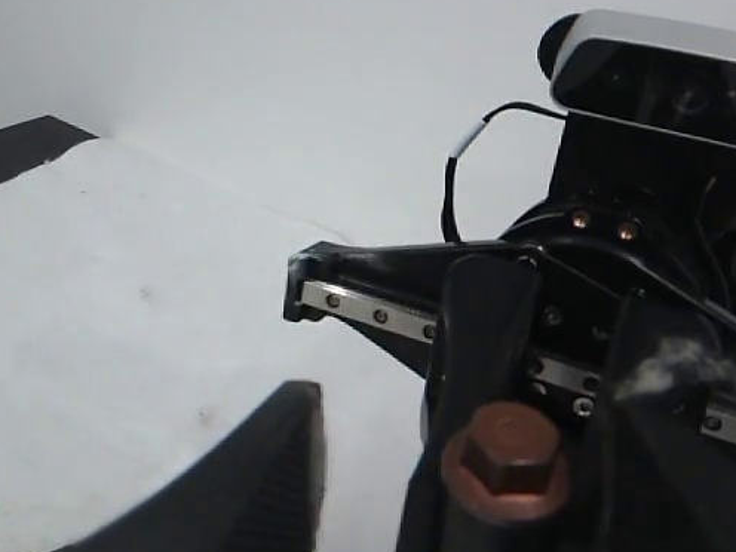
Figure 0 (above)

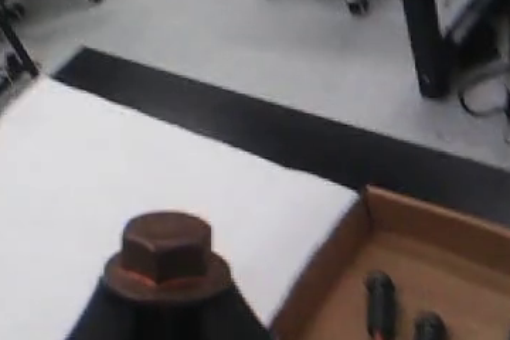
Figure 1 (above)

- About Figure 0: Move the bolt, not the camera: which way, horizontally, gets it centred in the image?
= left
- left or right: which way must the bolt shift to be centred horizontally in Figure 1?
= right
